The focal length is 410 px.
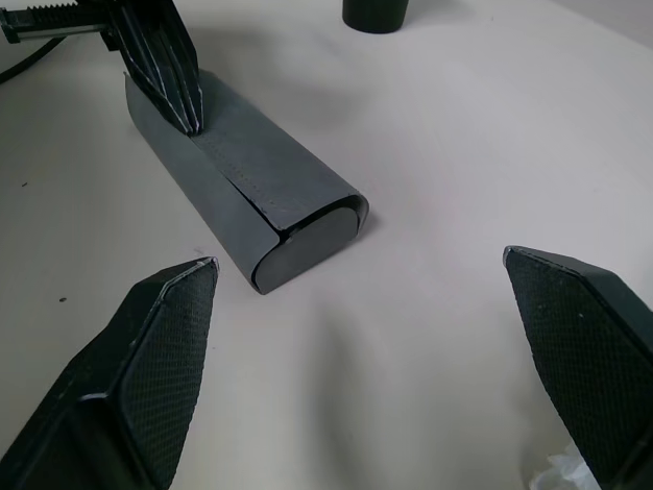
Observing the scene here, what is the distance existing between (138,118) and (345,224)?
14.0 cm

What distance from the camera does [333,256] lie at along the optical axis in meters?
0.208

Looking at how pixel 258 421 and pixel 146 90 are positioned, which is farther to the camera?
pixel 146 90

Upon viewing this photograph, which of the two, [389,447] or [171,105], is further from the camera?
[171,105]

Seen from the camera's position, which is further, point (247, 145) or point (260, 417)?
point (247, 145)

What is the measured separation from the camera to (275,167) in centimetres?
19.9

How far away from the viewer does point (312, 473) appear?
140mm

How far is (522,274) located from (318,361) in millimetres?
97

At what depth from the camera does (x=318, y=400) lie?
0.516 feet

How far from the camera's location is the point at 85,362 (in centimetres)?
5.9

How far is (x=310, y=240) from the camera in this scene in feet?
0.609

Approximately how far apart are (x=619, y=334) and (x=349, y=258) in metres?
0.148

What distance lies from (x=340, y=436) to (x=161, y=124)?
7.07 inches

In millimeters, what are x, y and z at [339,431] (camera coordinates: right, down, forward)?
(5, 69, 151)

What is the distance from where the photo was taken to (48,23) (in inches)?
7.77

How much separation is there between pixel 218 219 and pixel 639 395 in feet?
0.551

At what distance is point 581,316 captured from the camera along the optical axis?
0.073 meters

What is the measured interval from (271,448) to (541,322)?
0.338 ft

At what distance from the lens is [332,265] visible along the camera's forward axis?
205mm

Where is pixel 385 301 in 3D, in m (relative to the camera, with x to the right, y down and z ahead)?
(0.027, 0.026, 0.192)

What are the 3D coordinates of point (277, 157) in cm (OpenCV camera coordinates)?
(-2.4, -4.3, 20.4)
